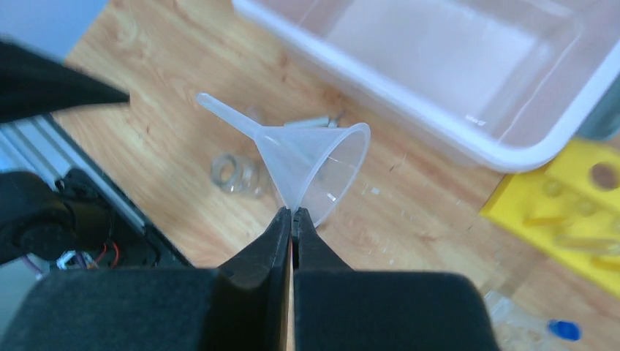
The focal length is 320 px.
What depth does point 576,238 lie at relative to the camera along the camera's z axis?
27.7cm

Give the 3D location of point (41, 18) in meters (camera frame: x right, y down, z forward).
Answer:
(-0.420, -0.245, 0.493)

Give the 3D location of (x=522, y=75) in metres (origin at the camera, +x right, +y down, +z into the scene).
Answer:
(0.235, -0.107, 0.340)

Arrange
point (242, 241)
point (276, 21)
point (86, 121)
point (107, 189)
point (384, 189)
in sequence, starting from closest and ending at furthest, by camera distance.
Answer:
point (276, 21)
point (384, 189)
point (242, 241)
point (107, 189)
point (86, 121)

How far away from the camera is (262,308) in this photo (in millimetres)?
53

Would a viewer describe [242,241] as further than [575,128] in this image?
Yes

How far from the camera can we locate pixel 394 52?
379mm

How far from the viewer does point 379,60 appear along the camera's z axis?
0.381 metres

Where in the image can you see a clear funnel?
(314, 157)

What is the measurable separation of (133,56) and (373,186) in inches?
16.03

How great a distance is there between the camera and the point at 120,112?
1.516ft

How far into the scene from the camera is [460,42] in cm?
36.2

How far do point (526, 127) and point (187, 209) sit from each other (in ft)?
1.242

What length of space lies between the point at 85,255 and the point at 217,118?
253mm

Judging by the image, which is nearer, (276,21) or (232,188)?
(276,21)

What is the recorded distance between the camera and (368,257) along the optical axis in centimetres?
35.0

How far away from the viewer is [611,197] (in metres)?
0.231

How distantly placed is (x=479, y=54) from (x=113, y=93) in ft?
1.200
